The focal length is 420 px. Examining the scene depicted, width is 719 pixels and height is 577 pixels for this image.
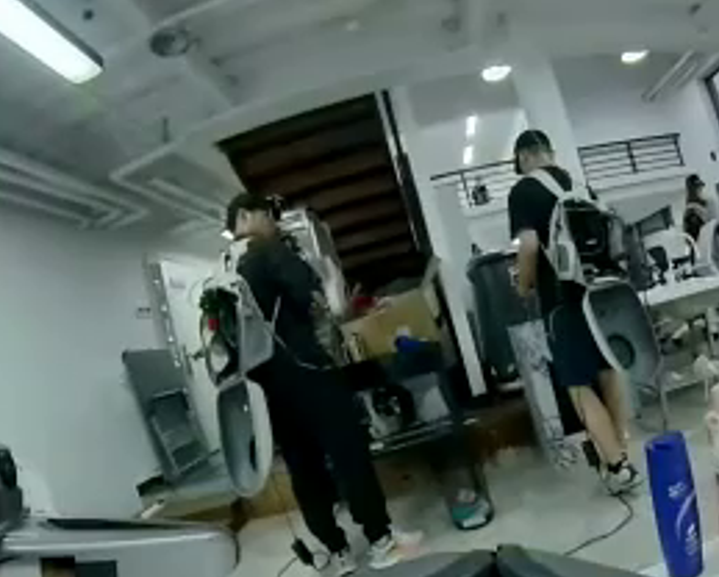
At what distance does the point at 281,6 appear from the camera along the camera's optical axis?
7.433 feet

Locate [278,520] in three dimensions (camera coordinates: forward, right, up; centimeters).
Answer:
(253.9, -58.3, -144.7)

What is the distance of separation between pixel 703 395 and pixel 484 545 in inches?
70.66

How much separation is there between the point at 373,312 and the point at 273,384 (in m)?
0.96

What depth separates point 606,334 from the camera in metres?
1.47

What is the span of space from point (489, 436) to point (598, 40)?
284.6cm

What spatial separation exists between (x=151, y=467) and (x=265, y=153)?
8.377 ft

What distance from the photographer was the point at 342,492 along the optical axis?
1.65m

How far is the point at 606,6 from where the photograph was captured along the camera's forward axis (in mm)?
2360

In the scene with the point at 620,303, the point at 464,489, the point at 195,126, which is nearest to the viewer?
the point at 620,303

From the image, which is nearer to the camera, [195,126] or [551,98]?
[551,98]

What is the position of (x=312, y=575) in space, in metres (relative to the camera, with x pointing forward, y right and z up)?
(1.699, -0.284, -1.269)

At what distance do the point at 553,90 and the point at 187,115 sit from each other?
2495mm

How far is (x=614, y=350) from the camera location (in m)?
1.45

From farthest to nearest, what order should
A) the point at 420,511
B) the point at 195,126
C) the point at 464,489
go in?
the point at 195,126
the point at 420,511
the point at 464,489

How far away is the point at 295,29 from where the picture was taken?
2.46 m

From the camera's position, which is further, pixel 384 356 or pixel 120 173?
pixel 120 173

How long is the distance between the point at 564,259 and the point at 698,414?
1.39 metres

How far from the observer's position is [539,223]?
64.15 inches

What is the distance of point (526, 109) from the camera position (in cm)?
253.5

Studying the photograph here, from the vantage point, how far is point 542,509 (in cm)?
155.2

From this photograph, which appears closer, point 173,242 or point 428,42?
point 428,42

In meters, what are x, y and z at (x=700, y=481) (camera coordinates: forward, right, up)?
(1.194, 1.334, -0.777)
